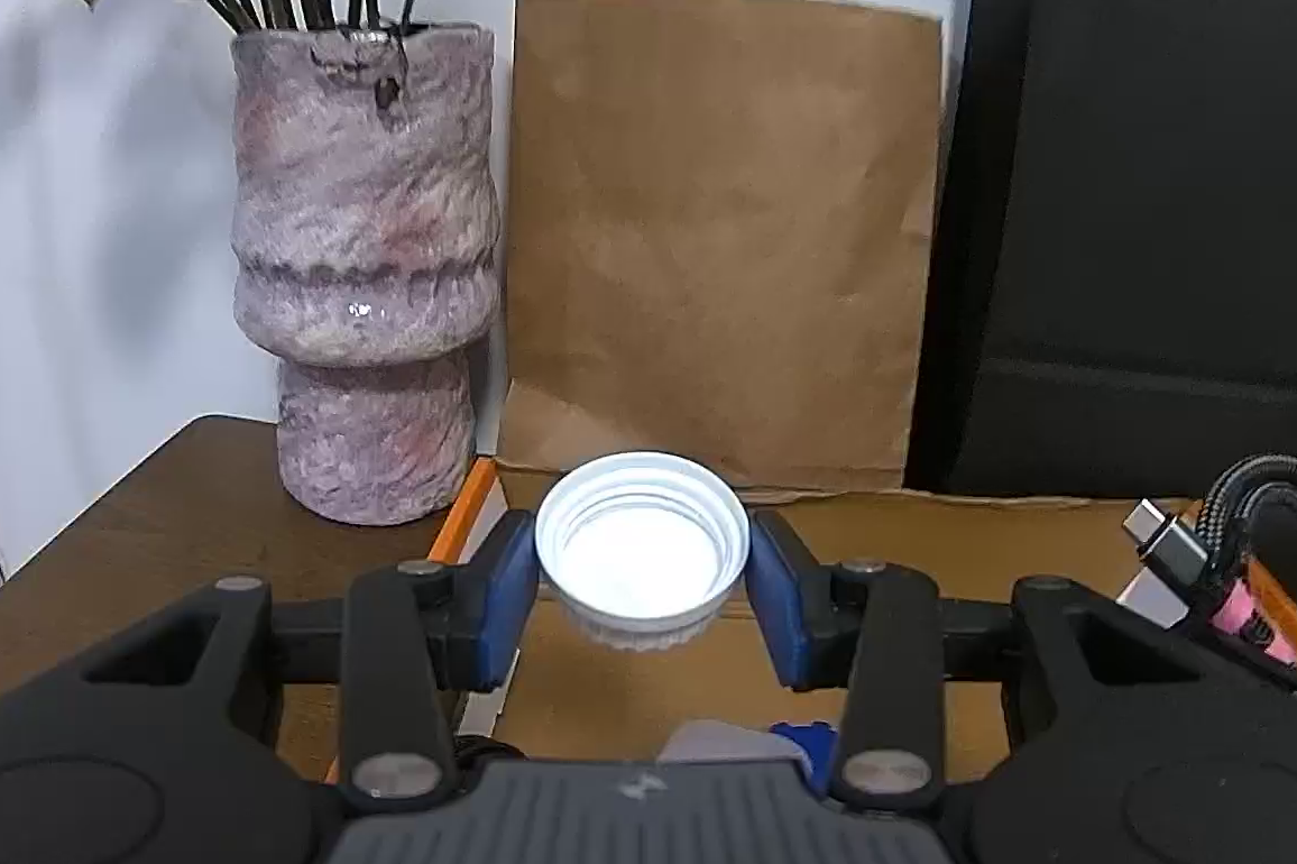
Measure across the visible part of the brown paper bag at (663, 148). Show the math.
True span: about 20.4 cm
Opposite edges: (511, 139), (933, 165)
Span in the image = sqrt((933 - 511)^2 + (165 - 139)^2) = 423 px
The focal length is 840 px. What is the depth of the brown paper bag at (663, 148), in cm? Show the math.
Depth = focal length * true span / span in the image = 840 * 20.4 / 423 = 40.5 cm
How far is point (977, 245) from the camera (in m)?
0.35
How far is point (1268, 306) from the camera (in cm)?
31.0
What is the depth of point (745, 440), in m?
0.40
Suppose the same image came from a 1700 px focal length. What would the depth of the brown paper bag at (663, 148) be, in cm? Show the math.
Depth = focal length * true span / span in the image = 1700 * 20.4 / 423 = 82.0 cm
